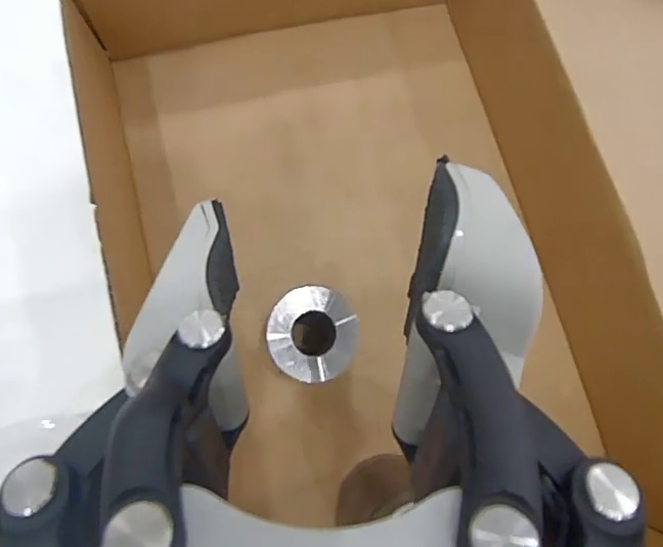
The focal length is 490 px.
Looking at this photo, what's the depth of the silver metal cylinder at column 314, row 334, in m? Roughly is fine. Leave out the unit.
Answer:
0.24
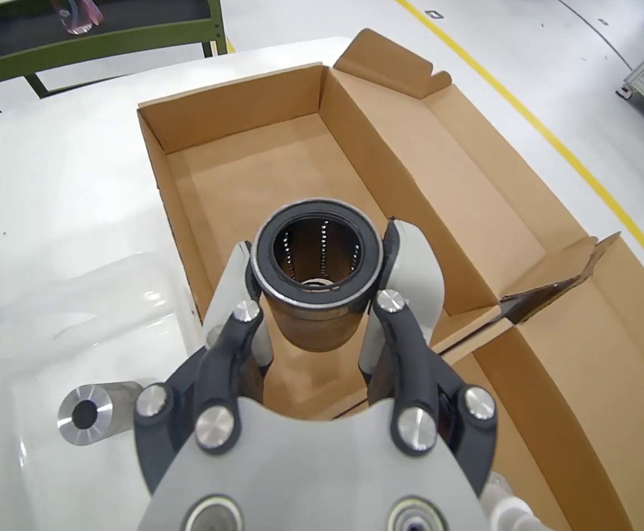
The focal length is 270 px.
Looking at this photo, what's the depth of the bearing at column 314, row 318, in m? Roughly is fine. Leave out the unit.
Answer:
0.11
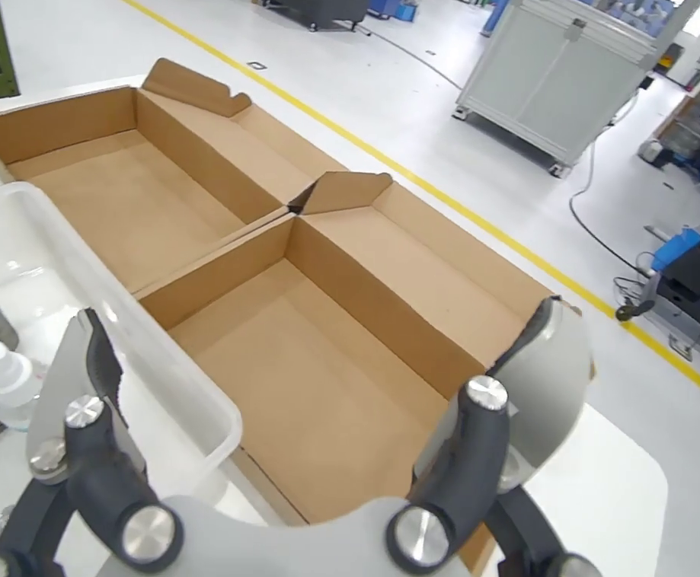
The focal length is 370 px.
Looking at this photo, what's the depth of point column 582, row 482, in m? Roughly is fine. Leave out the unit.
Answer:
0.40
